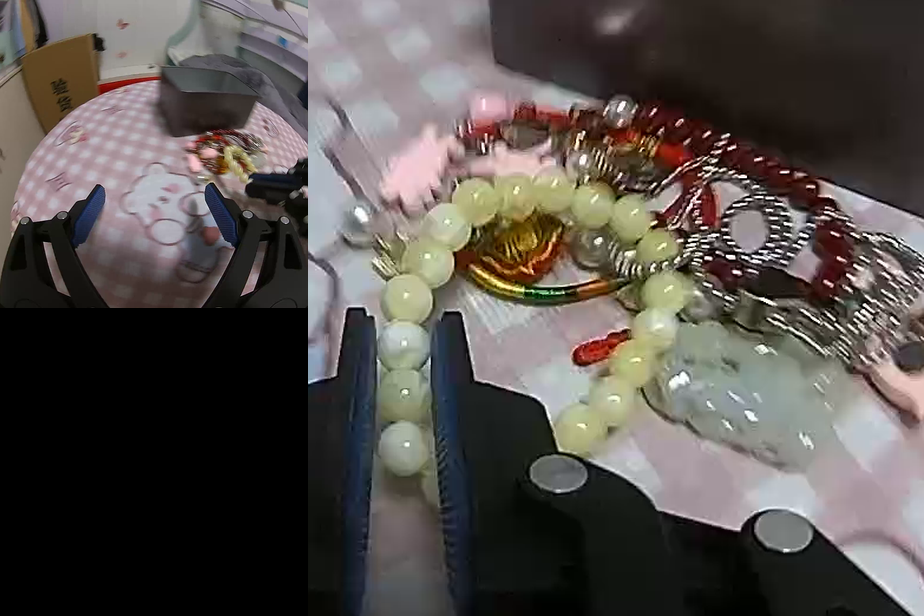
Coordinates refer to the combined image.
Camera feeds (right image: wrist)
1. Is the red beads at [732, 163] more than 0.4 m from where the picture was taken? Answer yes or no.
No.
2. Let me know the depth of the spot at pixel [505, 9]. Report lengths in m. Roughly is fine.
Around 0.18 m.
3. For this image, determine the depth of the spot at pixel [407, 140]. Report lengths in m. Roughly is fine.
Around 0.18 m.
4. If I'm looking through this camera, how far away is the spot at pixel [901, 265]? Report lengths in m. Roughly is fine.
Around 0.17 m.
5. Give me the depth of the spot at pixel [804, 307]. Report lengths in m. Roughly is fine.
Around 0.16 m.
